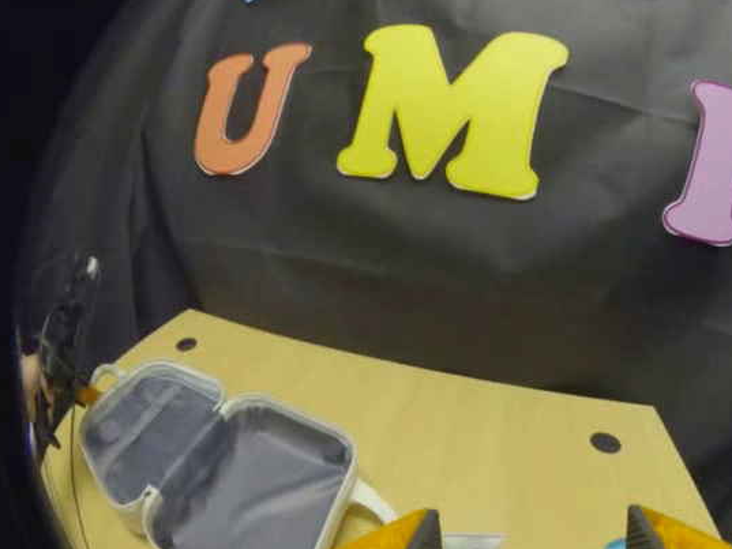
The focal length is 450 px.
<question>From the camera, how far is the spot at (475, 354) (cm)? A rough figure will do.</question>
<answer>79</answer>
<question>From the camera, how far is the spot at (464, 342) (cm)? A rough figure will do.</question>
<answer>80</answer>
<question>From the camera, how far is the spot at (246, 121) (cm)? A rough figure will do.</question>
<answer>86</answer>
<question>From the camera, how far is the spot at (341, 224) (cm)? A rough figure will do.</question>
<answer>82</answer>
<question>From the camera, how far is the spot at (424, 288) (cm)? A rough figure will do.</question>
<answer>79</answer>
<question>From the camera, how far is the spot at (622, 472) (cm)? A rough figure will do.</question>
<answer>53</answer>
